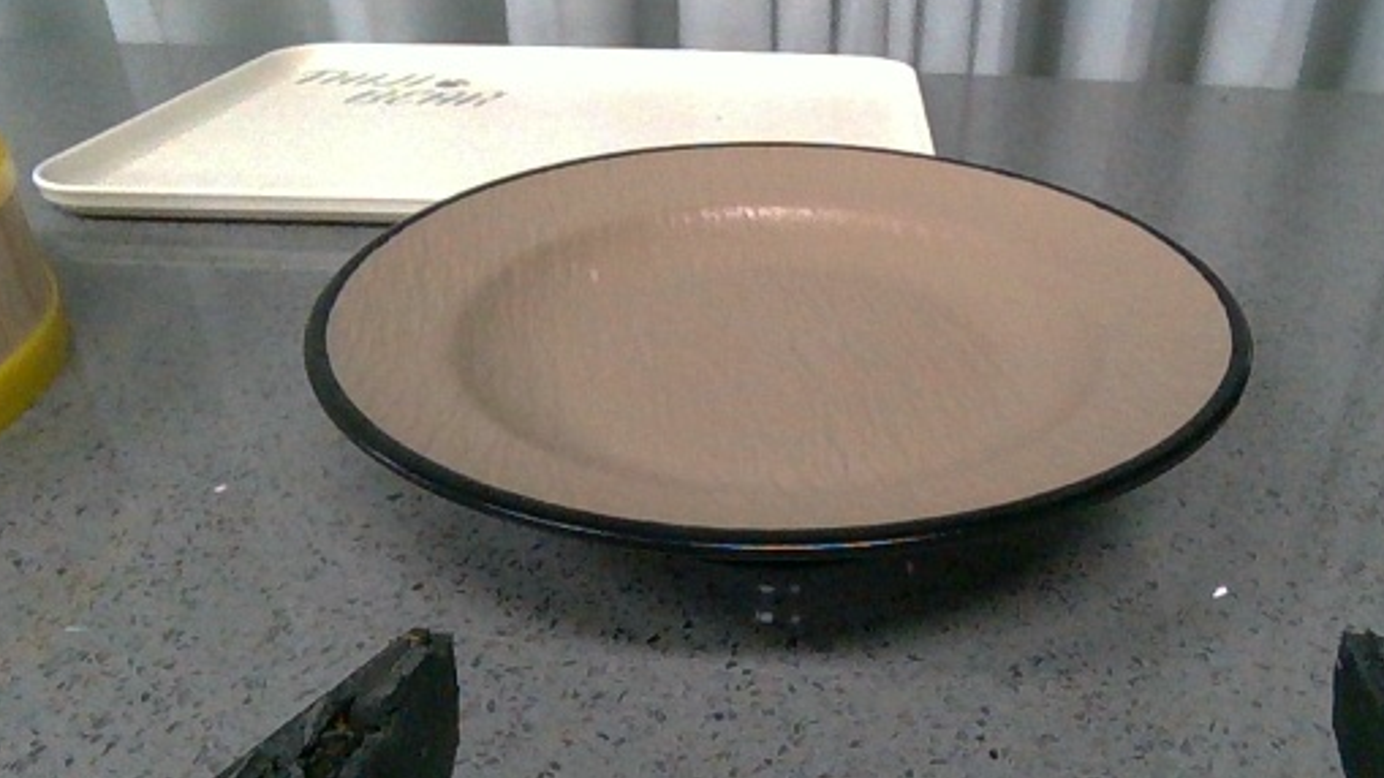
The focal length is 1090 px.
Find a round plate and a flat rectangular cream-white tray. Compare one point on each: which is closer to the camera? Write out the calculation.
Round plate: pixel (784, 327), depth ≈ 31.1 cm
Flat rectangular cream-white tray: pixel (458, 123), depth ≈ 56.3 cm
Compare the depths: 31.1 < 56.3
Answer: round plate
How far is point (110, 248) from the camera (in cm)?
41.4
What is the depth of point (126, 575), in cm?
24.5
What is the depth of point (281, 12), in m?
0.745
